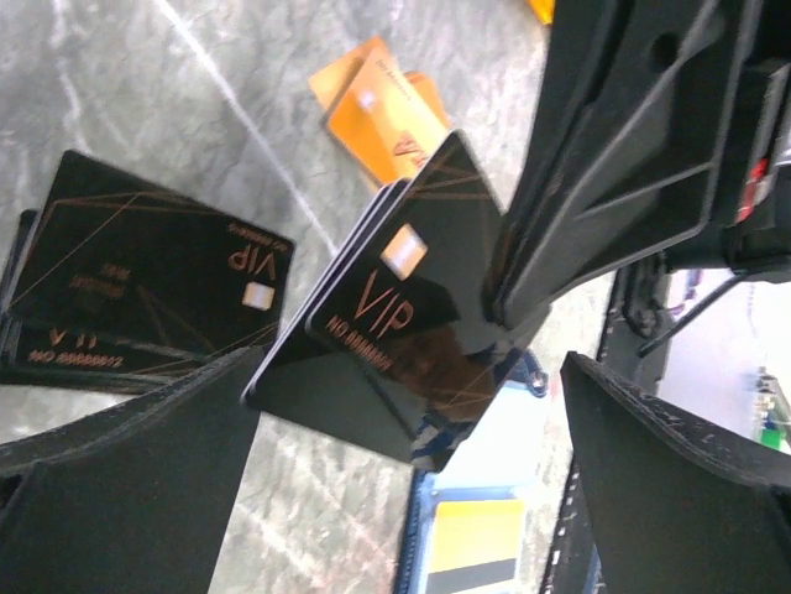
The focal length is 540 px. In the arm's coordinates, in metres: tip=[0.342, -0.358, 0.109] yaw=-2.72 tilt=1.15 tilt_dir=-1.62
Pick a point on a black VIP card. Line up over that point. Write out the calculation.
Black VIP card: at (152, 272)
Spot straight below the gripper: (411, 362)
Error right in the image ≈ -0.042 m
Error up in the image ≈ 0.028 m
Image right, in the arm's axes = (cos(yaw), sin(yaw)) = (cos(-2.72), sin(-2.72)) = (-0.912, -0.409)
Image up, in the arm's axes = (-sin(yaw), cos(yaw)) = (0.409, -0.912)
Move = error right × image right + error up × image up = -0.042 × (-0.912, -0.409) + 0.028 × (0.409, -0.912) = (0.050, -0.008) m
New position = tip + move = (0.342, -0.358) + (0.050, -0.008) = (0.392, -0.366) m
Distance to move = √(0.050² + (-0.008)²) = 0.051 m
Lined up before moving (within 0.02 m)? 0.051 ≥ 0.02, so no
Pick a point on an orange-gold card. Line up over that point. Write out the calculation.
Orange-gold card: at (382, 120)
Spot straight below the gripper: (411, 362)
Error right in the image ≈ 0.056 m (measured in the arm's xy plane; from this camera angle, the point appears left of the landing spot)
Error up in the image ≈ 0.110 m
Image right, in the arm's axes = (cos(yaw), sin(yaw)) = (cos(-2.72), sin(-2.72)) = (-0.912, -0.409)
Image up, in the arm's axes = (-sin(yaw), cos(yaw)) = (0.409, -0.912)
Move = error right × image right + error up × image up = 0.056 × (-0.912, -0.409) + 0.110 × (0.409, -0.912) = (-0.006, -0.123) m
New position = tip + move = (0.342, -0.358) + (-0.006, -0.123) = (0.336, -0.481) m
Distance to move = √((-0.006)² + (-0.123)²) = 0.123 m
Lined up before moving (within 0.02 m)? 0.123 ≥ 0.02, so no
